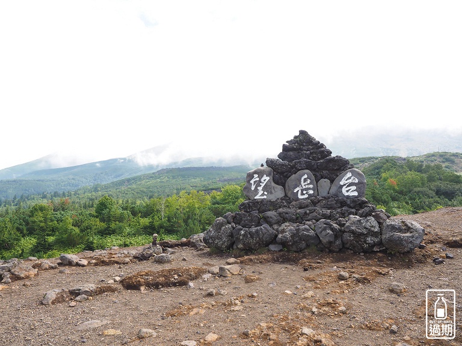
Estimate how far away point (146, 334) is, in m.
4.723
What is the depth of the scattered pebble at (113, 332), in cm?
487.5
